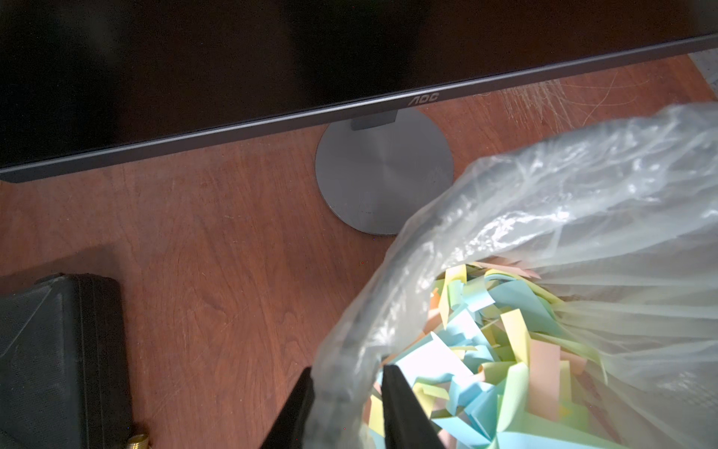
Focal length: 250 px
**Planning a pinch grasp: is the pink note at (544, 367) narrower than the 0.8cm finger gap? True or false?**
False.

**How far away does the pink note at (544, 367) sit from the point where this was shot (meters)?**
Maybe 0.168m.

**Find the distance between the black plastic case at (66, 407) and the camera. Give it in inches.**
It's roughly 9.2in from the lens.

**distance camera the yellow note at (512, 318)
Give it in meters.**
Approximately 0.173m.

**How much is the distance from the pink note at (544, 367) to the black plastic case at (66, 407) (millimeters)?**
It's about 409mm.

